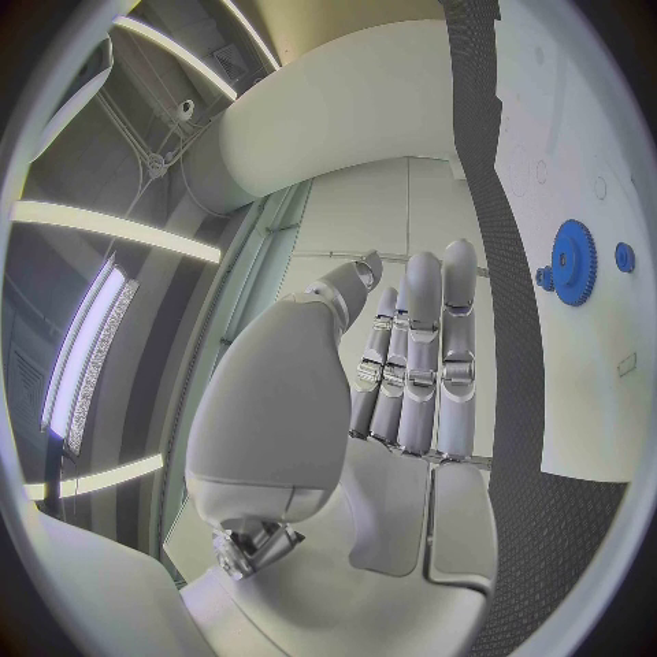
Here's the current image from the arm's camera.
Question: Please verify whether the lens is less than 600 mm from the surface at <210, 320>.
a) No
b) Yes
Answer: a)

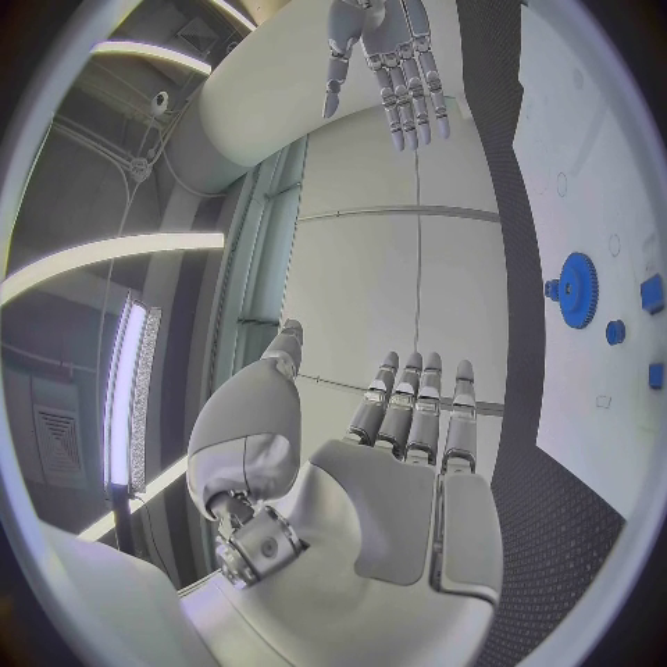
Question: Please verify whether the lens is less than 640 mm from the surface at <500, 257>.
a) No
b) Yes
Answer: a)

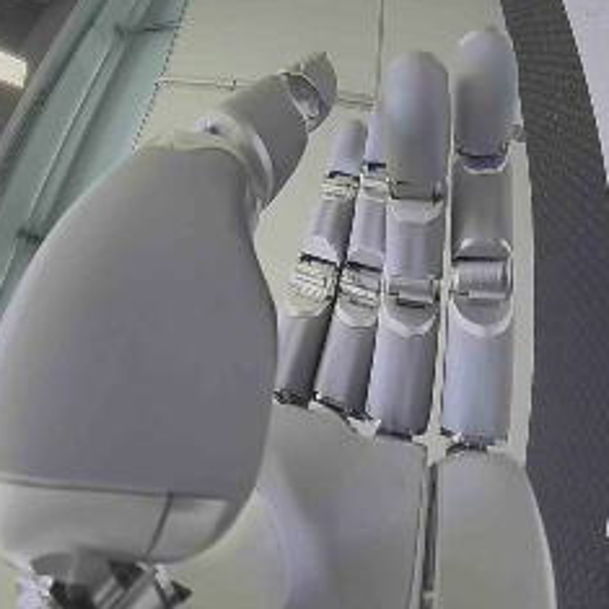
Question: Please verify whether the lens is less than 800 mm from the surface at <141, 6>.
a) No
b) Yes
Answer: a)

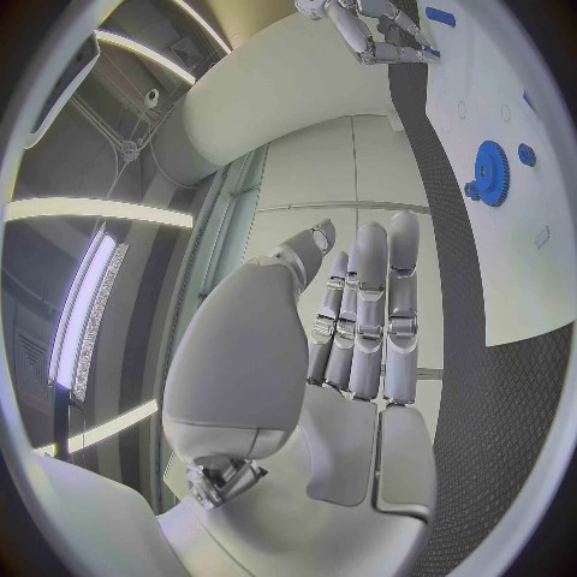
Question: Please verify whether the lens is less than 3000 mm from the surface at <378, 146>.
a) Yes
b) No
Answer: a)

